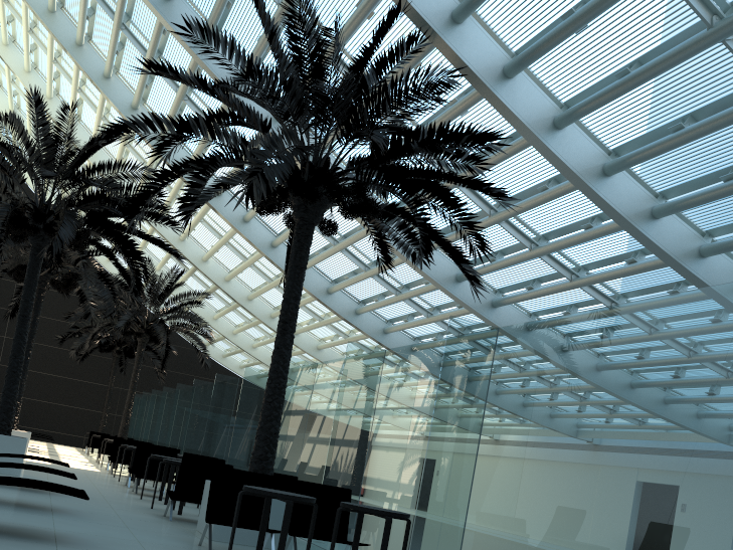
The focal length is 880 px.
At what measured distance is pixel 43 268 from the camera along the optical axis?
68.7 feet

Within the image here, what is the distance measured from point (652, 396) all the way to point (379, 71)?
22.8ft

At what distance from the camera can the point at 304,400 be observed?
43.8 ft

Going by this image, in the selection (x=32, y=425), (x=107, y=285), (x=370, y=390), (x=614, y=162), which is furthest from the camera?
(x=32, y=425)

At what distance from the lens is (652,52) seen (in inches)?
424

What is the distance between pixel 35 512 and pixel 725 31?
8.87 m

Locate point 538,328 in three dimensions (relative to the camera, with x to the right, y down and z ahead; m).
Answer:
(1.48, 0.46, 7.60)

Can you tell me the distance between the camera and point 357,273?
73.5 feet

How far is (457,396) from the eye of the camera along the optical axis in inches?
316

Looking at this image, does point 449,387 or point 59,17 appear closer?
point 449,387

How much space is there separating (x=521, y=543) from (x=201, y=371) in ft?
115

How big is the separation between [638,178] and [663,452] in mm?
7687

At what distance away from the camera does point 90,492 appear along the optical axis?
45.3ft

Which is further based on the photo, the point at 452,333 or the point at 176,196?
the point at 176,196

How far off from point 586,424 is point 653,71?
5.34 metres

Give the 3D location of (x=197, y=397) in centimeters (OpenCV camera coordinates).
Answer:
(-414, 299, 2119)

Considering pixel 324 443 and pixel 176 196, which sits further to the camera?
pixel 176 196

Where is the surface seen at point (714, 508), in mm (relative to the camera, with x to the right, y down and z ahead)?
(2075, 1383, 5120)

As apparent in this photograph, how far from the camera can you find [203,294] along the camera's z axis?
29.2 metres

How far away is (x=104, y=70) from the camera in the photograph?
22.5m

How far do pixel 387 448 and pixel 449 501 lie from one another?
226 centimetres

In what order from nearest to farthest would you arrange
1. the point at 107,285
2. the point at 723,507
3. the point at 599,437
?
the point at 723,507 → the point at 599,437 → the point at 107,285

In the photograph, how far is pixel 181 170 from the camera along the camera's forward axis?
1172 cm
